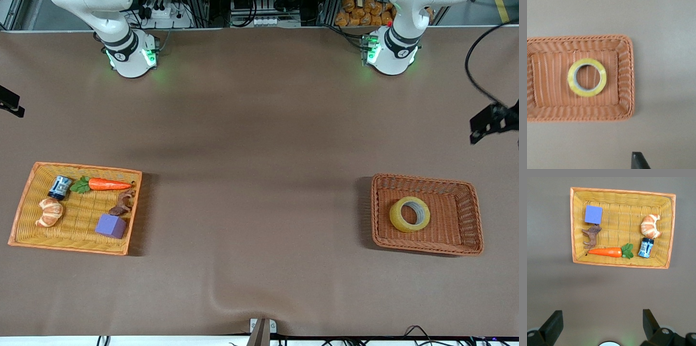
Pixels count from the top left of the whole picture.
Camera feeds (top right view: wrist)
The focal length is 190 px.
**Question:** Would you say the basket at 573,118 is less than 20 centimetres from the gripper's fingertips?
**Answer:** no

